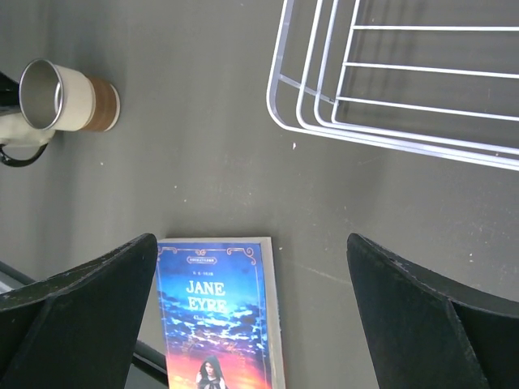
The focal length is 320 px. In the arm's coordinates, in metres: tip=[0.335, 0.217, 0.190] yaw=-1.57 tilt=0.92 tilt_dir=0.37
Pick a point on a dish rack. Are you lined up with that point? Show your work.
Dish rack: at (319, 76)
Where the gripper would land if it went straight down: (330, 212)
Offset right in the image: about -0.003 m
Offset up in the image: about 0.118 m
Image right, in the arm's axes = (cos(yaw), sin(yaw)) = (cos(-1.57), sin(-1.57)) = (0.001, -1.000)
Image up, in the arm's axes = (-sin(yaw), cos(yaw)) = (1.000, 0.001)
Move = offset right * image right + offset up * image up = -0.003 * (0.001, -1.000) + 0.118 * (1.000, 0.001) = (0.118, 0.003) m
Target = tip + move = (0.335, 0.217) + (0.118, 0.003) = (0.453, 0.220) m
Distance to move = sqrt(0.118^2 + 0.003^2) = 0.118 m
Lined up (within 0.02 m)? 0.118 >= 0.02, so no
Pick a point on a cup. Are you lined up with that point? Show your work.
Cup: at (62, 99)
Where the gripper would land if it went straight down: (330, 212)
Offset right in the image: about -0.268 m
Offset up in the image: about 0.116 m
Image right, in the arm's axes = (cos(yaw), sin(yaw)) = (cos(-1.57), sin(-1.57)) = (0.001, -1.000)
Image up, in the arm's axes = (-sin(yaw), cos(yaw)) = (1.000, 0.001)
Move = offset right * image right + offset up * image up = -0.268 * (0.001, -1.000) + 0.116 * (1.000, 0.001) = (0.116, 0.268) m
Target = tip + move = (0.335, 0.217) + (0.116, 0.268) = (0.451, 0.485) m
Distance to move = sqrt(0.116^2 + 0.268^2) = 0.292 m
Lined up (within 0.02 m)? 0.292 >= 0.02, so no
